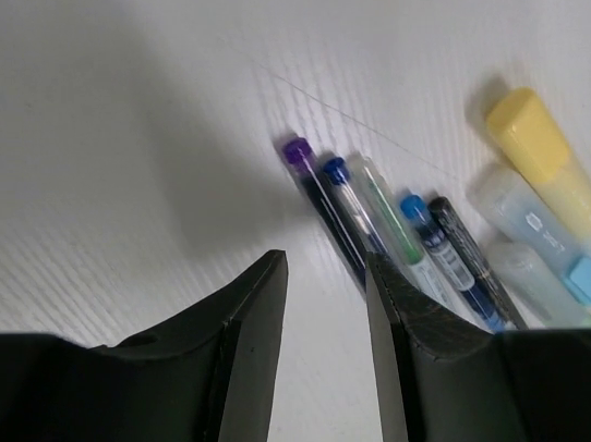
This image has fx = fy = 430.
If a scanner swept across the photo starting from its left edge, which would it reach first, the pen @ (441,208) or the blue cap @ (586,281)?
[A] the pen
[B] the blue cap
A
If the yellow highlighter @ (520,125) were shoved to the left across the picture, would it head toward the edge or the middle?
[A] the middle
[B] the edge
A
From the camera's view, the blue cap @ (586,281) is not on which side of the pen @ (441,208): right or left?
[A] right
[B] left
B
